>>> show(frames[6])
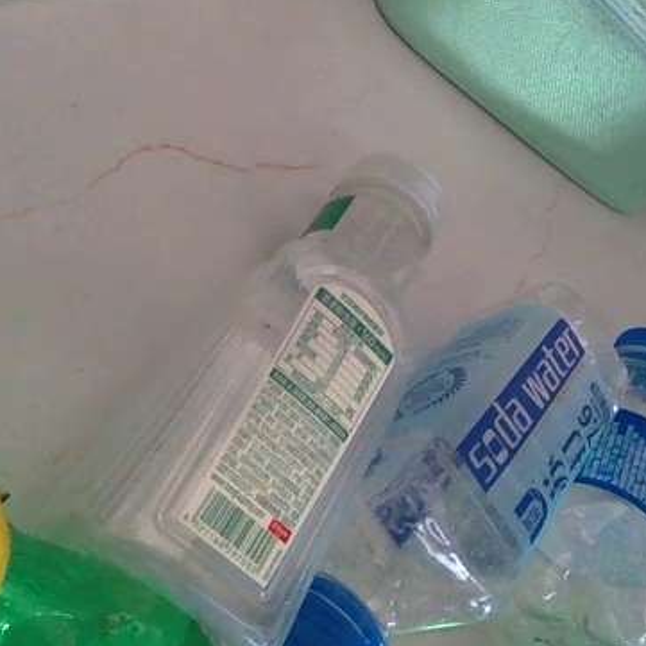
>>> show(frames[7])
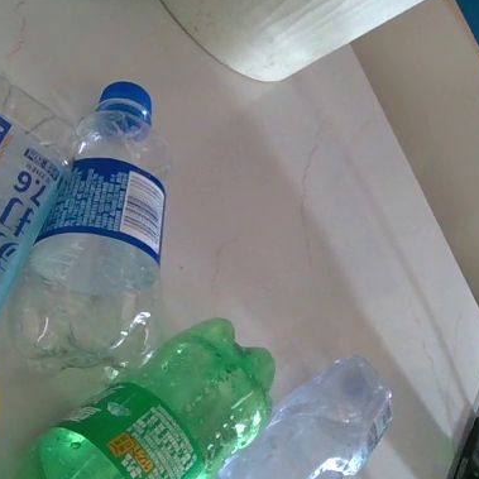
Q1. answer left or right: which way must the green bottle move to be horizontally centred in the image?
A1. Right.

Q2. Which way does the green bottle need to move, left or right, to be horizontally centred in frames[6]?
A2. Right.

